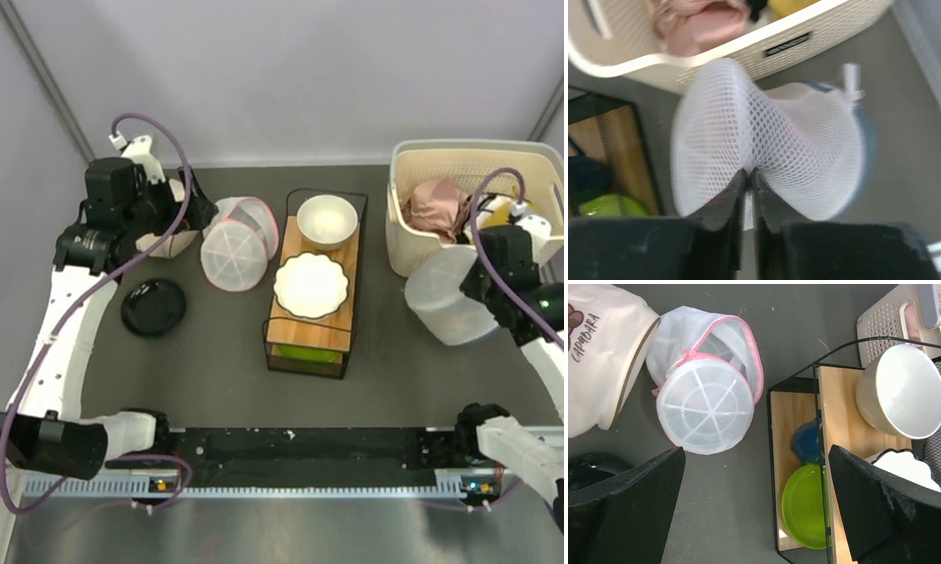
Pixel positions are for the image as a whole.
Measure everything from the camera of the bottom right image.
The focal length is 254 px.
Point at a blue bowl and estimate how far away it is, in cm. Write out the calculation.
Location: (808, 442)
Edge pixels: (805, 423), (805, 463)
Size in the image = 463 - 423 = 40 px
True size ≈ 6.8 cm
Depth = focal length * true size / size in the image = 254 * 6.8 / 40 = 43.2 cm
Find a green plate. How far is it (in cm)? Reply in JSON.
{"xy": [805, 507], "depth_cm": 45.7}
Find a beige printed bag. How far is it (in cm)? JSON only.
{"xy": [588, 355], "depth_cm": 26.3}
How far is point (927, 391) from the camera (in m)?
0.33
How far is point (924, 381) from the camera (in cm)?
32.9
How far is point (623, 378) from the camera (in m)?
0.27
